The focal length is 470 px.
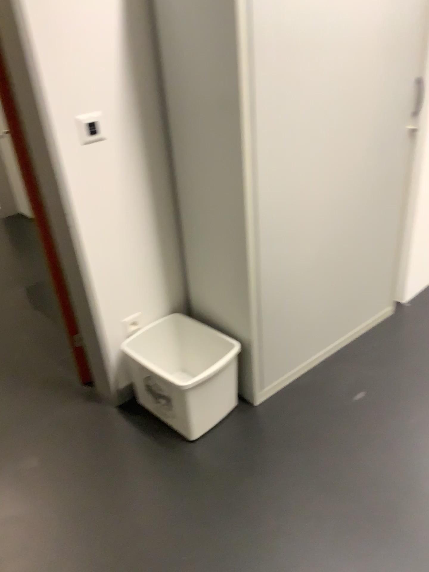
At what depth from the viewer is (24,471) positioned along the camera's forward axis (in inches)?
70.1

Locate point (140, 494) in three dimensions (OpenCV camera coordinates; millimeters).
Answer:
(-256, 753, 1660)

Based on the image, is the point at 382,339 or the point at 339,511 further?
the point at 382,339

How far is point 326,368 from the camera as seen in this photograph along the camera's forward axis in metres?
2.16

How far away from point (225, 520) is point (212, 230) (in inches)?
38.6

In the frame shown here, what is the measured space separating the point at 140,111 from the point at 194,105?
292mm

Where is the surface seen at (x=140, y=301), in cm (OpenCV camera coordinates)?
(-31, 9, 201)

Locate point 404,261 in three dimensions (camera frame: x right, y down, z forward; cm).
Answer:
(99, -9, 244)

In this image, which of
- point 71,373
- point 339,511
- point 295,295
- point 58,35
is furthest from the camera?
point 71,373

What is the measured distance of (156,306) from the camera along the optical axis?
2.08 meters

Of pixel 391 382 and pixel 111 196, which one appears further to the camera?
pixel 391 382

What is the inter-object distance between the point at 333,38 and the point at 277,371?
4.30 ft

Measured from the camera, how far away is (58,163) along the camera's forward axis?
61.2 inches

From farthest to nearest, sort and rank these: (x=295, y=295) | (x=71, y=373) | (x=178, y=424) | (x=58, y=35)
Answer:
(x=71, y=373) → (x=295, y=295) → (x=178, y=424) → (x=58, y=35)

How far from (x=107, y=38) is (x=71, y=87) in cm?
21

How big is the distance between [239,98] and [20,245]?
2.94 m

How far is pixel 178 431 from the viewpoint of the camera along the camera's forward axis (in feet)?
6.02

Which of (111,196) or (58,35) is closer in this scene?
(58,35)

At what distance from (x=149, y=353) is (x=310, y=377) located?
73 centimetres

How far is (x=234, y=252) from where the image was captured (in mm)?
1656

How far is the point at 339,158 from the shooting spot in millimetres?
1837

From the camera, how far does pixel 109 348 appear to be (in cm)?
197

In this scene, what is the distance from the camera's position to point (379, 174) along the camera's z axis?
6.83 feet
